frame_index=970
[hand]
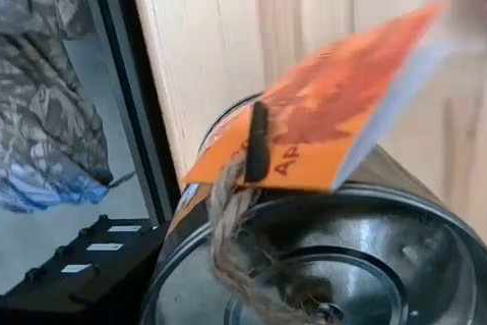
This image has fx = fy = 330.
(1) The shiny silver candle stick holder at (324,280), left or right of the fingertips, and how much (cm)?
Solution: right 0.2 centimeters
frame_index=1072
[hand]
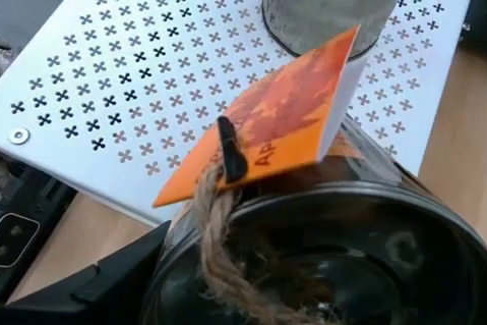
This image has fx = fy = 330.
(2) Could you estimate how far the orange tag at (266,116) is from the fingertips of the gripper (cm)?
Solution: 4.4 centimeters
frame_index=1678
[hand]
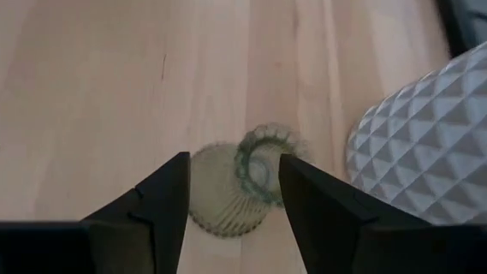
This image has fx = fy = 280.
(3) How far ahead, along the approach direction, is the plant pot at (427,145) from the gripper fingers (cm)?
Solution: 5.1 centimeters
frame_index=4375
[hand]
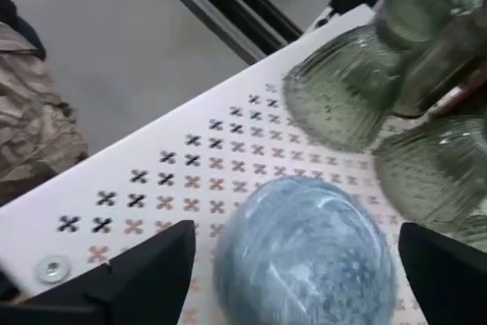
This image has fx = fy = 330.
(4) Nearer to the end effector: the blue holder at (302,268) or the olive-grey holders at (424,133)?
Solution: the blue holder
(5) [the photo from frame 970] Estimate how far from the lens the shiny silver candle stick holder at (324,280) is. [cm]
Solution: 7.6 centimeters
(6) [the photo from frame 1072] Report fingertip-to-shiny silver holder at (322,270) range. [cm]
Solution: 3.4 centimeters
